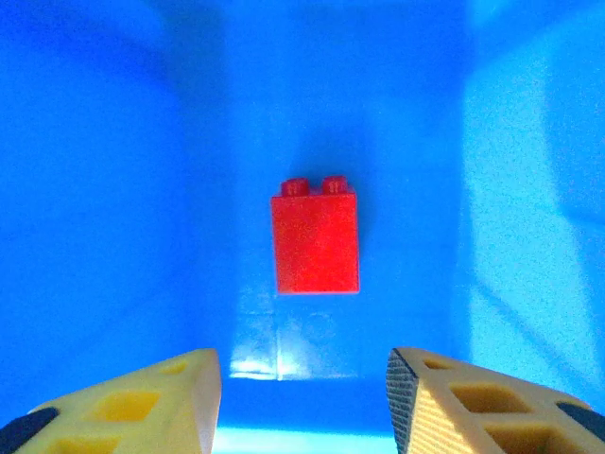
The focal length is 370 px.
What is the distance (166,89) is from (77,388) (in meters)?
0.119

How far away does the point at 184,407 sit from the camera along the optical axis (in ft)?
0.217

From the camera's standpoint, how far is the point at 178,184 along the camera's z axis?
0.171m

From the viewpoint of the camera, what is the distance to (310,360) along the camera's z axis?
18.6 cm

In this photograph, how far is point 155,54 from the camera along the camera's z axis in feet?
0.494

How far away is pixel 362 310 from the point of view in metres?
0.178

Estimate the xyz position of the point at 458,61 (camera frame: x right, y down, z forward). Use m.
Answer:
(0.063, -0.066, 0.146)

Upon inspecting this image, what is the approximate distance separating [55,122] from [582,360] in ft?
0.483

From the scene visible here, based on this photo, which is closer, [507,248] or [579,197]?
[579,197]

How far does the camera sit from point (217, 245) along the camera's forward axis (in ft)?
0.584

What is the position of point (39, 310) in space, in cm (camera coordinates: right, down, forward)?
(-6.6, 2.1, 9.4)

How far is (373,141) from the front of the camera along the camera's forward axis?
15.9 centimetres

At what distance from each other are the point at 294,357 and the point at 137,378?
0.123 meters

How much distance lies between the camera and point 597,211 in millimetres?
80

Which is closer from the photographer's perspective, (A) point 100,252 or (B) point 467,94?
(A) point 100,252

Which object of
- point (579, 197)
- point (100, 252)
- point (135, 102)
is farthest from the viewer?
point (135, 102)

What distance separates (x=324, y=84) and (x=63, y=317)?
0.126 meters

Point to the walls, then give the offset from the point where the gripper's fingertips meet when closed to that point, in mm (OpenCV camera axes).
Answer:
(114, 189), offset (-64, -48, 33)
